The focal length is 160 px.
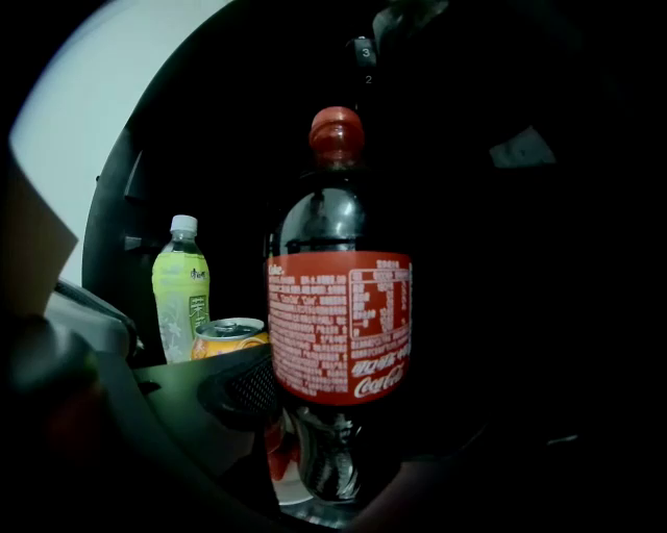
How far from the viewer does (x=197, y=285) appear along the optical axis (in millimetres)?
127

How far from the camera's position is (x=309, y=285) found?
50 mm

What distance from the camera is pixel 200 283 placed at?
131mm

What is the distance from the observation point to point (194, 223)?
0.446 feet

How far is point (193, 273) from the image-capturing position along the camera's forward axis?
0.406ft
